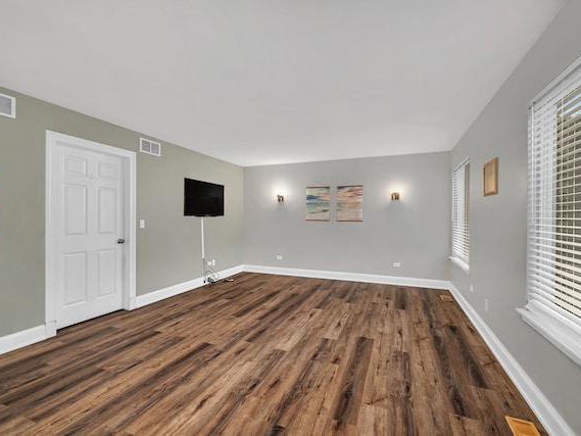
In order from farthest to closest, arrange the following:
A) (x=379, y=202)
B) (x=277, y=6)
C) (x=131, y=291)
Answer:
1. (x=379, y=202)
2. (x=131, y=291)
3. (x=277, y=6)

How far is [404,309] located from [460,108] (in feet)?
8.82

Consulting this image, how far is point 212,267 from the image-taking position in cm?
537

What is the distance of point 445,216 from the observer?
4797 millimetres

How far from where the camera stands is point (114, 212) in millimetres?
3712

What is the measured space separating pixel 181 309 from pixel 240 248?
2628mm

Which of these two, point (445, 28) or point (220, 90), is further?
point (220, 90)

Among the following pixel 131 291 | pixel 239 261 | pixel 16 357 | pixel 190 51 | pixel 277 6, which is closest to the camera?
pixel 277 6

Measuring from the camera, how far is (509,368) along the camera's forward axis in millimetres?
2132

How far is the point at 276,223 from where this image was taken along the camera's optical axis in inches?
240

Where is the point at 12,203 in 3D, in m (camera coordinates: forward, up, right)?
(2.68, 0.14, -2.74)

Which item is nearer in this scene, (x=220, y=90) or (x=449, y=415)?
(x=449, y=415)

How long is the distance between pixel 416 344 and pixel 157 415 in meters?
2.38

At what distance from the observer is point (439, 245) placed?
4842 millimetres

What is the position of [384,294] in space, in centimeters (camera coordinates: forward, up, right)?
(449, -132, 162)

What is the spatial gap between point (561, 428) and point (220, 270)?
511 cm

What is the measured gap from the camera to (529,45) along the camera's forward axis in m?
1.83

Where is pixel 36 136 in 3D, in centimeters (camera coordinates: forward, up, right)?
(284, 86, -266)

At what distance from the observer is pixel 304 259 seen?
5.83 m

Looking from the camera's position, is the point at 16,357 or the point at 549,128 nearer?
the point at 549,128

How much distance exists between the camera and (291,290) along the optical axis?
4.74m

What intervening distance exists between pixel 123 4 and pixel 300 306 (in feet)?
11.9

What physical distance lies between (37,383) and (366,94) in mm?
3773
